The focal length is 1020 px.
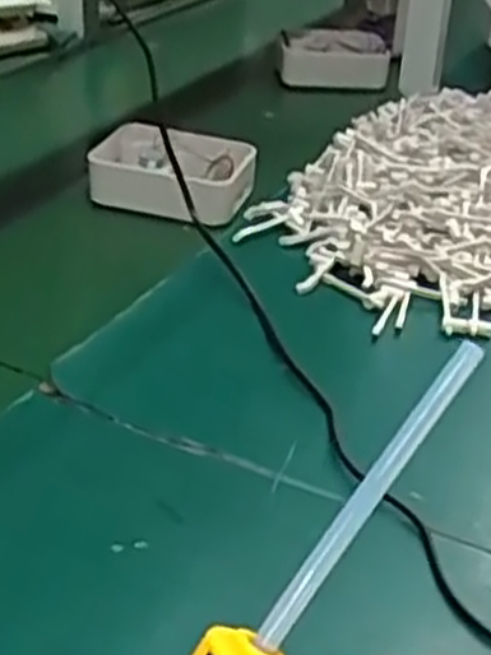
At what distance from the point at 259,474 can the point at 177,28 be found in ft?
3.74

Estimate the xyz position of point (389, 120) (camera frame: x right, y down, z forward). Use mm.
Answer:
(148, -211, 1050)

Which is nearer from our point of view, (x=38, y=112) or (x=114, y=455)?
(x=114, y=455)

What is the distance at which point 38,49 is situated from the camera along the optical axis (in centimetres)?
125.6

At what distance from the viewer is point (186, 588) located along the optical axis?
499 mm

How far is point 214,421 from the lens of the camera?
2.029 feet

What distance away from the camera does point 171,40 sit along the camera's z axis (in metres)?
1.60

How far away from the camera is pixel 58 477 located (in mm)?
569

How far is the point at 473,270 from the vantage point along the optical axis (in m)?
0.79

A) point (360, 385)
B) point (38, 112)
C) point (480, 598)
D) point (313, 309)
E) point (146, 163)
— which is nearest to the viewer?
point (480, 598)

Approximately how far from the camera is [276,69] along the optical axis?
47.87 inches

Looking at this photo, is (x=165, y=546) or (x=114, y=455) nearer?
(x=165, y=546)

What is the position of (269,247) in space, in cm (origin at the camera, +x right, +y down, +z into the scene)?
(2.0, -6.3, 82.3)

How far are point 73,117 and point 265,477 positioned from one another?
83.8 centimetres

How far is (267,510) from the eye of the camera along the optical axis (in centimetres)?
56.0

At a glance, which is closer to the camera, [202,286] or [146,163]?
[202,286]

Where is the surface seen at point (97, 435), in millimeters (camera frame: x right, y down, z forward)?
(-86, 64, 608)

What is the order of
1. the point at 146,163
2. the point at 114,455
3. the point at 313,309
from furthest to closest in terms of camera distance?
the point at 146,163 → the point at 313,309 → the point at 114,455

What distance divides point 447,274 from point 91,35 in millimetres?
737

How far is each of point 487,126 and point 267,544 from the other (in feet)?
2.13

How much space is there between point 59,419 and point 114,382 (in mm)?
47

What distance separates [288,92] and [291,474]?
72.0 centimetres

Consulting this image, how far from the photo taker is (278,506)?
0.56 meters
